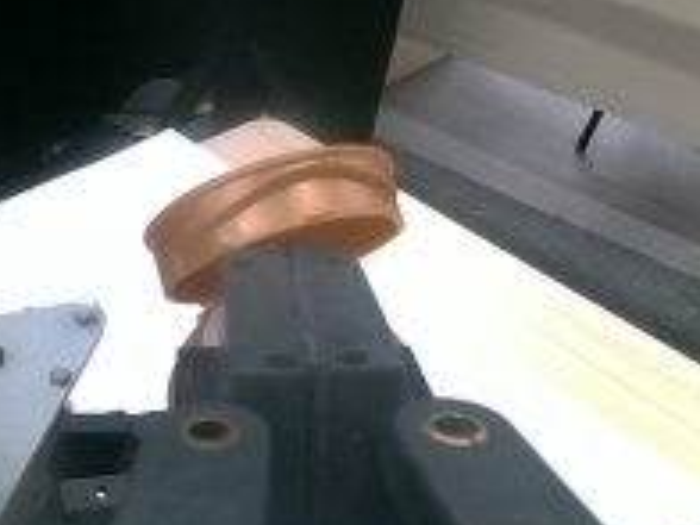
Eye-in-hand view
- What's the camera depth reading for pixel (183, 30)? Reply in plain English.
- Looking through the camera, pixel (183, 30) is about 1.16 m away.
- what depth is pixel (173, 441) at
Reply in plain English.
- The camera depth at pixel (173, 441) is 0.07 m.
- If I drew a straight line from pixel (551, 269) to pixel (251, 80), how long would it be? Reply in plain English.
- The actual distance between pixel (551, 269) and pixel (251, 80) is close to 0.71 m.
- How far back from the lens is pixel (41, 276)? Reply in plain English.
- Looking through the camera, pixel (41, 276) is about 0.46 m away.
